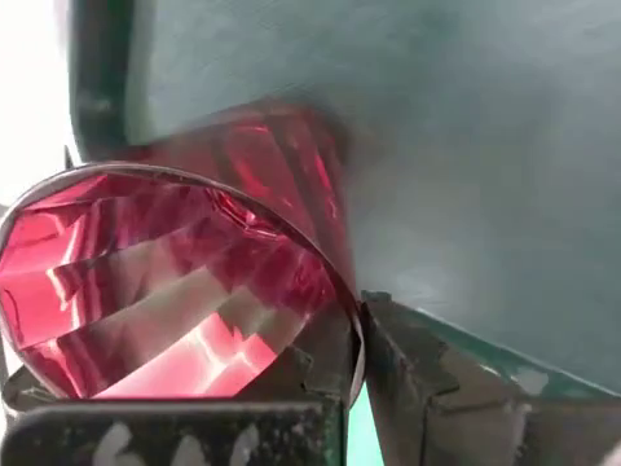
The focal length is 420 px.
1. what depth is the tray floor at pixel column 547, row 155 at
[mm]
The camera is 179 mm from the tray floor at pixel column 547, row 155.
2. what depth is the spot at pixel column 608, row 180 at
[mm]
The camera is 177 mm from the spot at pixel column 608, row 180.
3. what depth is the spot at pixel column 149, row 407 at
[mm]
The camera is 35 mm from the spot at pixel column 149, row 407.
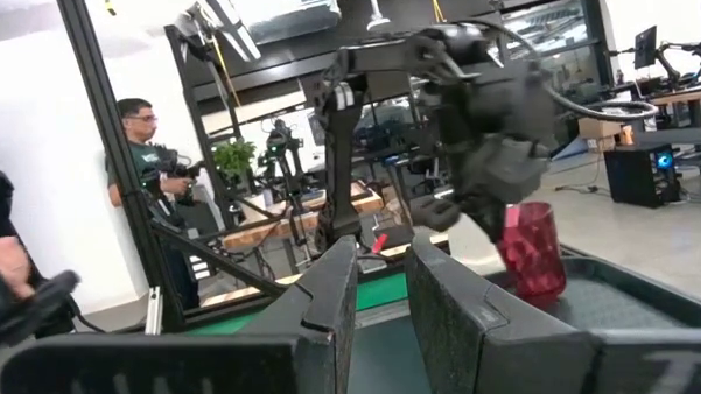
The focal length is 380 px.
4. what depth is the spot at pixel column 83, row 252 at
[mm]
The camera is 3542 mm from the spot at pixel column 83, row 252.
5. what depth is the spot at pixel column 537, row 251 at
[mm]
The camera is 519 mm from the spot at pixel column 537, row 251.
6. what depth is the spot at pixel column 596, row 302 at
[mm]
The camera is 491 mm from the spot at pixel column 596, row 302.
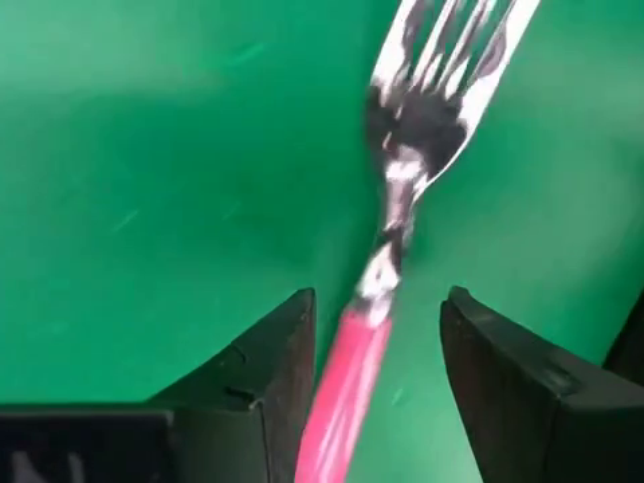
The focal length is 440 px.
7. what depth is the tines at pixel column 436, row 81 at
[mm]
The camera is 101 mm from the tines at pixel column 436, row 81.
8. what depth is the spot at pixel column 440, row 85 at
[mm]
The camera is 101 mm from the spot at pixel column 440, row 85.
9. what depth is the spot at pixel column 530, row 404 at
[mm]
The camera is 61 mm from the spot at pixel column 530, row 404.
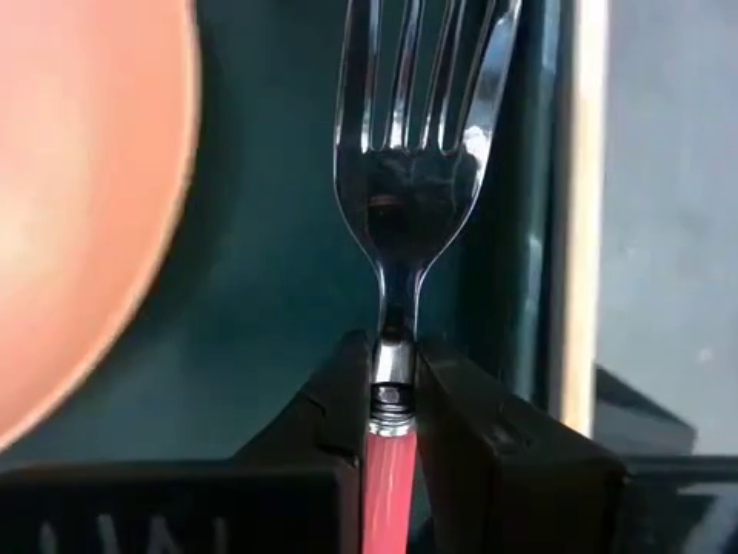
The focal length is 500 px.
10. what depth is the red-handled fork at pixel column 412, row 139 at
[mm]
The camera is 102 mm from the red-handled fork at pixel column 412, row 139.
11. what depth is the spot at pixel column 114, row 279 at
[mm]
The camera is 143 mm from the spot at pixel column 114, row 279.
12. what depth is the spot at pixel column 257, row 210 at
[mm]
The camera is 175 mm from the spot at pixel column 257, row 210.
